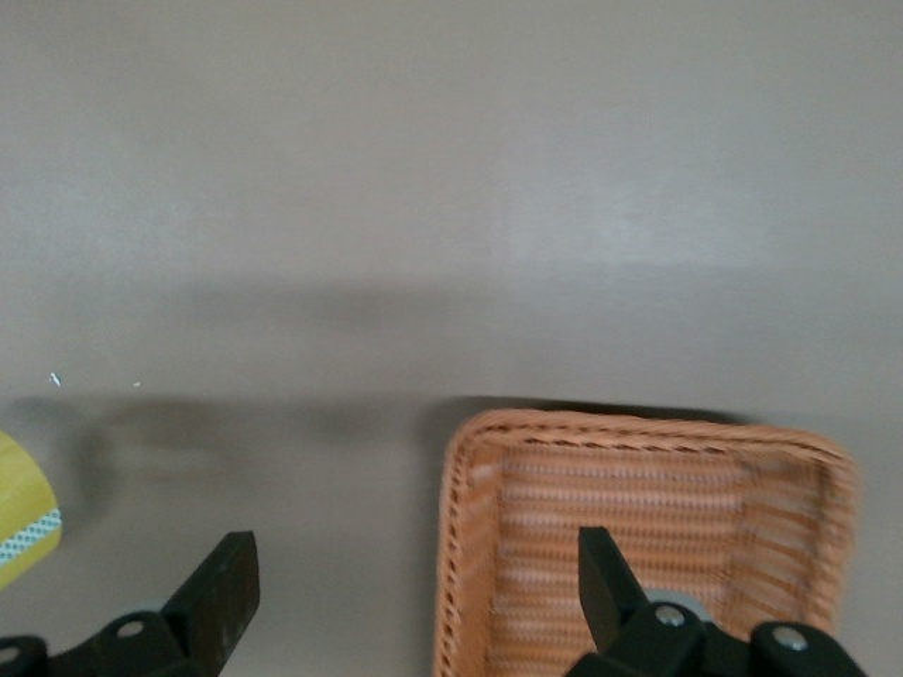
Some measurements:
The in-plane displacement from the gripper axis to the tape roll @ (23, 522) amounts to 220 millimetres left and 53 millimetres down.
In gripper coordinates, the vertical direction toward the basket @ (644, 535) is down.
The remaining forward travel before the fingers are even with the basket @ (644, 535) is 214 millimetres.
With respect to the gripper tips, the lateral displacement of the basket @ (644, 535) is 149 millimetres right.
